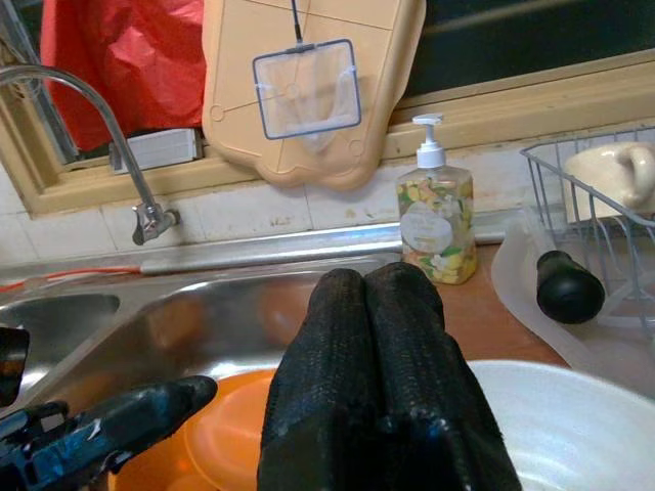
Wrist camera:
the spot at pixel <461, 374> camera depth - 6 centimeters
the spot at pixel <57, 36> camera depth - 60 centimeters
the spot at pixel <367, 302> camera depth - 8 centimeters
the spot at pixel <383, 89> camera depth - 53 centimeters
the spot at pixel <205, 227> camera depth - 69 centimeters
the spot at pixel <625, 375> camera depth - 28 centimeters
